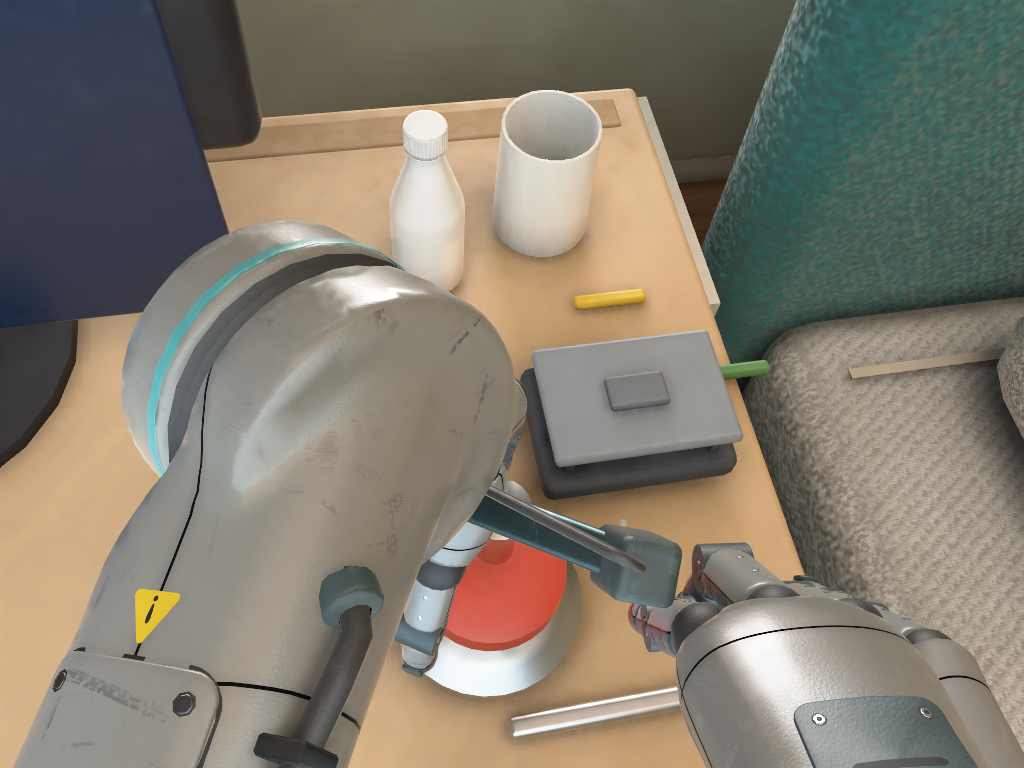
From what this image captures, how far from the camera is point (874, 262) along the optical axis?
0.963 metres

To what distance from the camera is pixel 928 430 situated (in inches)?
38.07

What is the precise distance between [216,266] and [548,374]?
1.411 ft

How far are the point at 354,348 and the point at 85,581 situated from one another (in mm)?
503

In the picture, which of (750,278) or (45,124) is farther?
(750,278)

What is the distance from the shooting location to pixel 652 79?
158.1 cm

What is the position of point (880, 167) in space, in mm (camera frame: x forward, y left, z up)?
(826, -333, 195)

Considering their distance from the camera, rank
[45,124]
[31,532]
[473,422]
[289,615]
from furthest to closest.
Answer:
[31,532]
[45,124]
[473,422]
[289,615]

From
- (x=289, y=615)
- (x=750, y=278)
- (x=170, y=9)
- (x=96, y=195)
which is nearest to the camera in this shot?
(x=289, y=615)

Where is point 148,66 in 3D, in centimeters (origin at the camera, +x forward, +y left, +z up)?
(47.2, 18.7, 16.4)

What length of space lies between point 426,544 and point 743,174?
771mm

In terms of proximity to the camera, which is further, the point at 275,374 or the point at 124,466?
the point at 124,466

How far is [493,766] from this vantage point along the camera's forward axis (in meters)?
0.561

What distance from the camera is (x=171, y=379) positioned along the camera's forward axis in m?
0.200

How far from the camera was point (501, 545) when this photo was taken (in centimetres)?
48.1

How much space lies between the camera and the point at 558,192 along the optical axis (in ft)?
2.276

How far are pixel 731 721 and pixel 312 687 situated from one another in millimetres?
96

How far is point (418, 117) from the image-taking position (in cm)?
61.2

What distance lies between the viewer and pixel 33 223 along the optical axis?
0.552m

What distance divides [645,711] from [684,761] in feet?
0.125

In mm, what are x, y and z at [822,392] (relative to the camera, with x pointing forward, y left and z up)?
(992, -336, -9)

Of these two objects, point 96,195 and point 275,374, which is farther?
point 96,195

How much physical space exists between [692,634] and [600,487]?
15.54 inches
